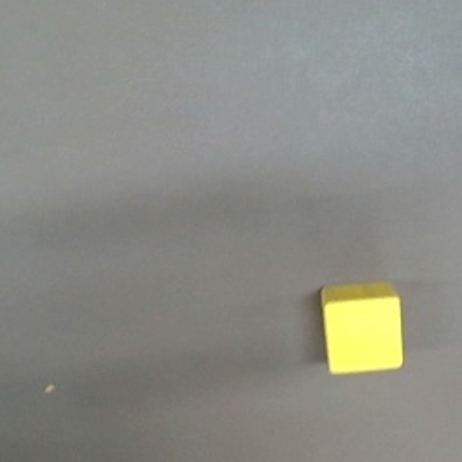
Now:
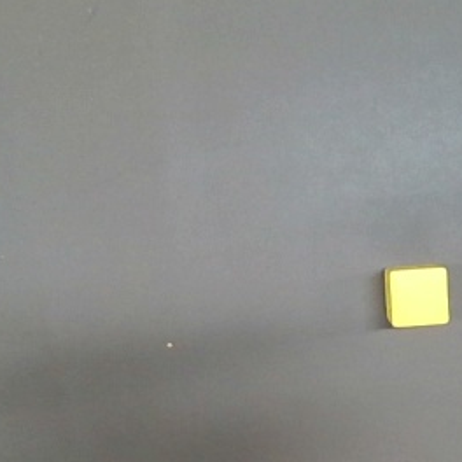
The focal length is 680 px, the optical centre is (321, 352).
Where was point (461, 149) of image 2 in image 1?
[420, 130]
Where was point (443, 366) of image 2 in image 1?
[398, 406]
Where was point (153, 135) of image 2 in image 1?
out of view
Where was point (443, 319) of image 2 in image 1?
[395, 362]
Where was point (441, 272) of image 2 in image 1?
[393, 303]
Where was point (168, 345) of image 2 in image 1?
[48, 390]
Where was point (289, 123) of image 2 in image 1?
[186, 96]
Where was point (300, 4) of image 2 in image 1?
out of view
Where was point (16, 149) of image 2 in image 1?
out of view
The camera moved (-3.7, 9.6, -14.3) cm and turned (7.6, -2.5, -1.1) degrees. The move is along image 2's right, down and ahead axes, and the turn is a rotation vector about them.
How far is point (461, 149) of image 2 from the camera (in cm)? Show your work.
Same point in image 1: (420, 130)
Lens distortion: small
Without the rotation = (420, 130) rotated by (-7.6, 2.5, 1.1) degrees = (450, 227)
Parallax in y = 227 - 149 = 78 px
Pixels from centre = 227 - 352 = -125 px
Depth = (focal length * move down - pixels from centre * move ahead) / parallax = (680 * 9.6 - (-125) * (-14.3)) / 78 = (6528 - 1787.5) / 78 = 4740.5 / 78 = 60.8 cm
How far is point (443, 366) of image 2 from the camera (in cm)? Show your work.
Same point in image 1: (398, 406)
Lens distortion: small
Without the rotation = (398, 406) rotated by (-7.6, 2.5, 1.1) degrees = (428, 501)
Parallax in y = 501 - 366 = 135 px
Pixels from centre = 501 - 352 = 149 px
Depth = (focal length * move down - pixels from centre * move ahead) / parallax = (680 * 9.6 - 149 * (-14.3)) / 135 = (6528 - (-2130.7)) / 135 = 8658.7 / 135 = 64.1 cm
